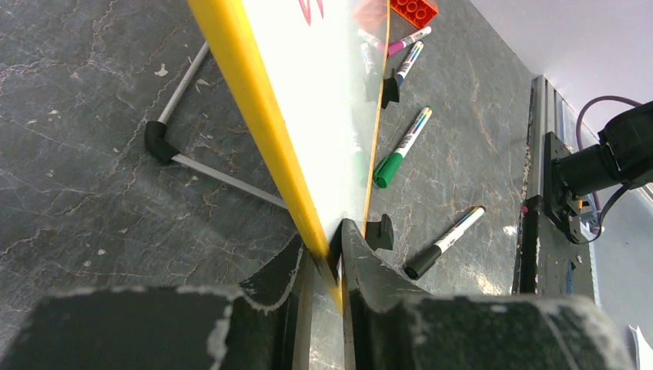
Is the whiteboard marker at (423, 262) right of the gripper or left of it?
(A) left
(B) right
(B) right
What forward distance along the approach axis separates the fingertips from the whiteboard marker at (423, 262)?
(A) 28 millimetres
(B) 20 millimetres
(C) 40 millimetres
(C) 40 millimetres
